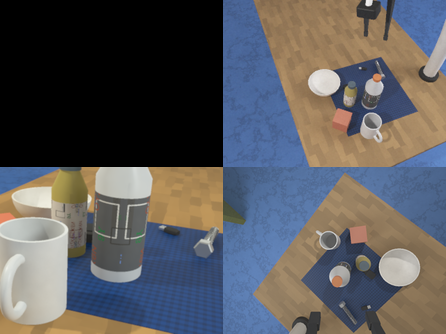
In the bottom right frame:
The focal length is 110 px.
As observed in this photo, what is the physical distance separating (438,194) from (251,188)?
1990 mm

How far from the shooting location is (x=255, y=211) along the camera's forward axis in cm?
136.4

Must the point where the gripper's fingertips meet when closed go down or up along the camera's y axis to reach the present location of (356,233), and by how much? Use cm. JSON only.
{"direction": "up", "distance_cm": 13.2}

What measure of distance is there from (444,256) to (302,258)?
0.573m

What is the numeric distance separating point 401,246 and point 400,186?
0.947 metres

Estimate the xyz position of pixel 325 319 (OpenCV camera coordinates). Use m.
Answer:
(-0.043, 0.317, 0.515)

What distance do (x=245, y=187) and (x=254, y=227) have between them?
1.669ft

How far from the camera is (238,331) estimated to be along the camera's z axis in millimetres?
1454

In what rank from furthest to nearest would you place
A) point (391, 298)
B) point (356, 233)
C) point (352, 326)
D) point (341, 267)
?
1. point (352, 326)
2. point (391, 298)
3. point (356, 233)
4. point (341, 267)

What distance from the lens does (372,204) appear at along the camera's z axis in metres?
0.466

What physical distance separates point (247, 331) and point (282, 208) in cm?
160.6

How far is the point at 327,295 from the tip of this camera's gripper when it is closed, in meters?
0.413

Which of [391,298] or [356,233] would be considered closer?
[356,233]

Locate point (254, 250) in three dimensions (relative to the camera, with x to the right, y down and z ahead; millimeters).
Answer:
(-972, 3, 1380)

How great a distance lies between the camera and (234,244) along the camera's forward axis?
4.688 ft

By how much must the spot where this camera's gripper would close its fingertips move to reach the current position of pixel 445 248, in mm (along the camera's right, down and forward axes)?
(411, -78, 304)

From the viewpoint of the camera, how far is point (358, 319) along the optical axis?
48.9 centimetres

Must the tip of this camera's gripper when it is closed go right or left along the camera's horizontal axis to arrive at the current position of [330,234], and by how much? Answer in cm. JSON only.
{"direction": "left", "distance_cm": 2.5}

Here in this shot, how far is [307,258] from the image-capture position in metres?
0.522

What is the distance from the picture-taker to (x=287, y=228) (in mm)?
1298

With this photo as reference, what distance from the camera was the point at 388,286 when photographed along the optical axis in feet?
1.522

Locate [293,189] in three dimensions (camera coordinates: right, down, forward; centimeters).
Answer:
(-46.4, -68.5, 127.2)

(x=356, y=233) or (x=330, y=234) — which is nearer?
(x=356, y=233)

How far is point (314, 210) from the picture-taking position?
1.237m

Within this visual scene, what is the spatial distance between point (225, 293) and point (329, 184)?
1.890 meters

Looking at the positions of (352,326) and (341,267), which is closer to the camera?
(341,267)

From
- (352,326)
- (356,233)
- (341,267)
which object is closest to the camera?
(341,267)
